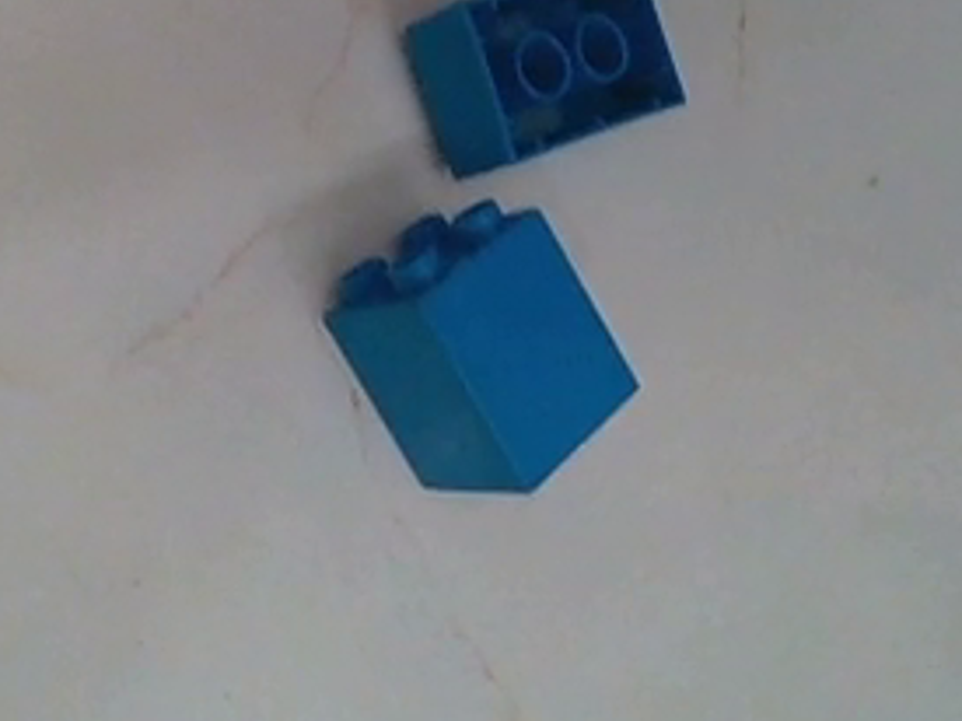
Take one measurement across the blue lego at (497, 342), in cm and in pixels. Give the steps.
Actual span ≈ 4.2 cm
Edges: (382, 412), (583, 292)
Span in pixels = √((583 − 382)² + (412 − 292)²) = 234 px
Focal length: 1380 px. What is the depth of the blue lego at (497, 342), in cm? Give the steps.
Depth = focal length × actual span ÷ span in pixels = 1380 × 4.2 ÷ 234 = 24.8 cm
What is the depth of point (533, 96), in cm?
25.5
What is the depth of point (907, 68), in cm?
35.1
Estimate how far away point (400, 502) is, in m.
0.25
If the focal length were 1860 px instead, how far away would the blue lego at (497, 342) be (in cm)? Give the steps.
Depth = focal length × actual span ÷ span in pixels = 1860 × 4.2 ÷ 234 = 33.4 cm
